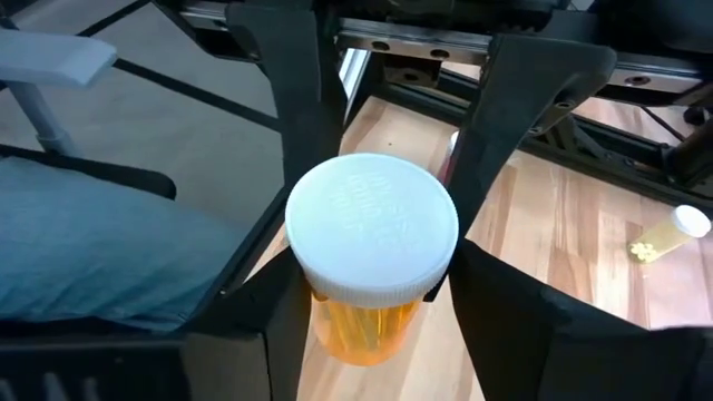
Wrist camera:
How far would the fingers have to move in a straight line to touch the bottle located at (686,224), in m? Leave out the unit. 0.316
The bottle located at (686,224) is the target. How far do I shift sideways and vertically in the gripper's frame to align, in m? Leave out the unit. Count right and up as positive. (+0.258, -0.067)
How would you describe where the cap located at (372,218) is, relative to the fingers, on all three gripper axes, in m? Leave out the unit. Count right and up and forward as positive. (-0.006, +0.019, -0.013)
